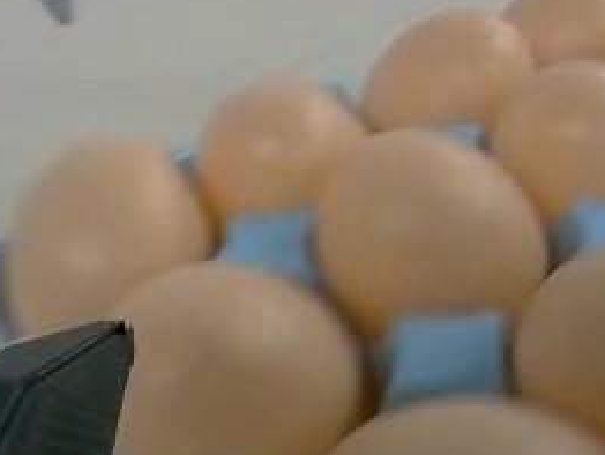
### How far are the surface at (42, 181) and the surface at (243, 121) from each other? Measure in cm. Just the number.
4.1

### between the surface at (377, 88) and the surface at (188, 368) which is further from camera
surface at (377, 88)

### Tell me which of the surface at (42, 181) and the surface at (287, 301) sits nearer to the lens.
surface at (287, 301)

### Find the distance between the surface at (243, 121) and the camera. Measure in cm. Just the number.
18.6

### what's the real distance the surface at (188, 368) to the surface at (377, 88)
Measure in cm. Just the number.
10.0

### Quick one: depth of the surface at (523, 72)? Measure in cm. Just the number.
19.8

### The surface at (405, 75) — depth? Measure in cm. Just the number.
20.2

